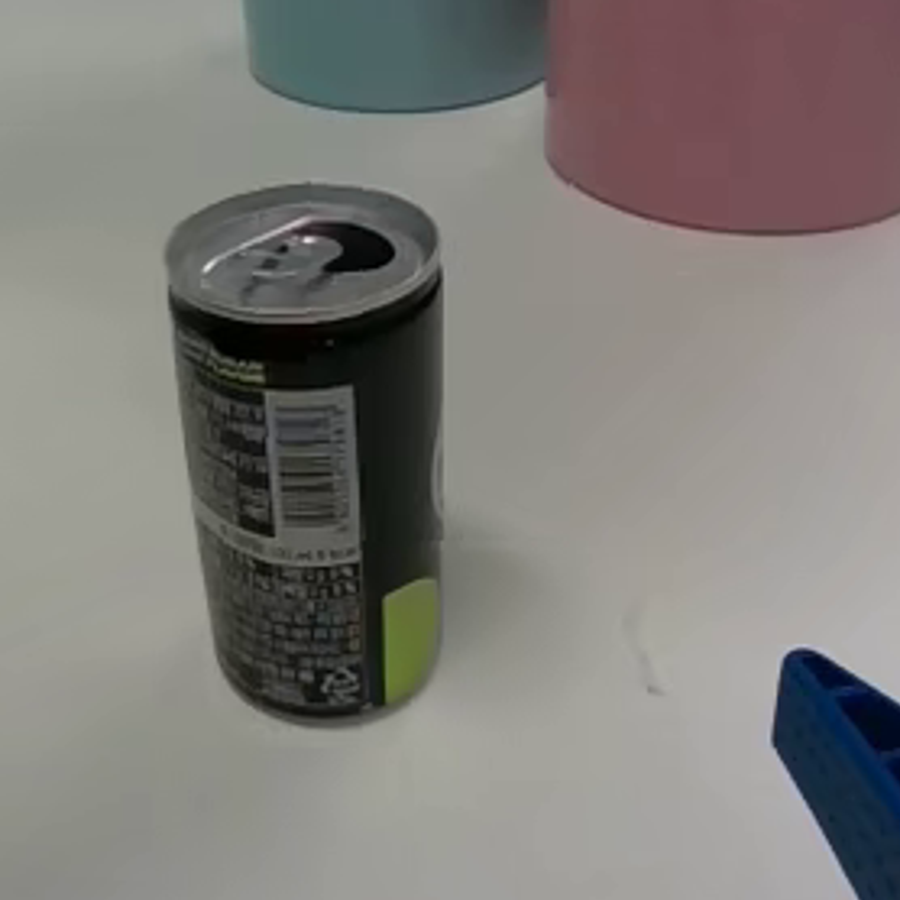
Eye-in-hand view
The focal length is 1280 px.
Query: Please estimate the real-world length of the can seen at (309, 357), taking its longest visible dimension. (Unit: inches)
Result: 4.4 inches
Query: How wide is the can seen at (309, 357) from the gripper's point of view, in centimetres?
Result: 4.8 centimetres
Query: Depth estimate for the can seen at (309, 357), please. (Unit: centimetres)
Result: 22.2 centimetres
